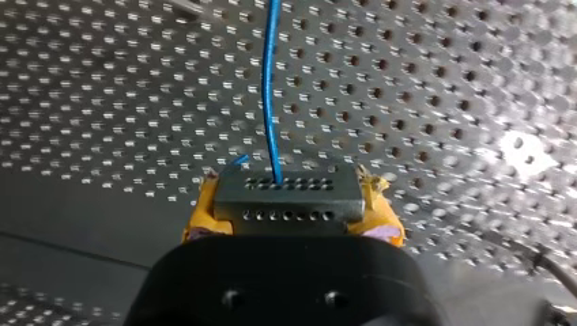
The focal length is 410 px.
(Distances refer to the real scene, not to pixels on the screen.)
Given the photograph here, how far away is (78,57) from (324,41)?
200 millimetres

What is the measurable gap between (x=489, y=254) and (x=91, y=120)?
33.1 cm

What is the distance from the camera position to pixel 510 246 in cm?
29.7

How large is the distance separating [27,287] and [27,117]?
16.5 centimetres

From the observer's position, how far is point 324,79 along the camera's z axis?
298 millimetres

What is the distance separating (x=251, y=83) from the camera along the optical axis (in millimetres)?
309

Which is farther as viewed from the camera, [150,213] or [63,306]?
[63,306]

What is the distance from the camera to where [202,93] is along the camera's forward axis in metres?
0.318

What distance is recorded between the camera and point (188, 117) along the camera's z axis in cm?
32.5

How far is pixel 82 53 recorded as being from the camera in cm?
33.0

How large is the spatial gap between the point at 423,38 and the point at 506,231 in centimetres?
15.0

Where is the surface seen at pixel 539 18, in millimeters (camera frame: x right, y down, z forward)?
(163, -97, 264)

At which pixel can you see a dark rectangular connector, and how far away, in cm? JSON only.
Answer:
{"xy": [289, 196], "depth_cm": 11.9}

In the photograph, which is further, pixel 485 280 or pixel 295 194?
pixel 485 280

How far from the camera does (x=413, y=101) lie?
289mm

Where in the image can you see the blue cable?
(270, 87)

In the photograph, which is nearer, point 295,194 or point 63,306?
point 295,194

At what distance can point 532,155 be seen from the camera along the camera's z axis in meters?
0.282

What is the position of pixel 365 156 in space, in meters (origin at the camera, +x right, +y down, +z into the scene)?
(0.058, -0.008, 0.304)
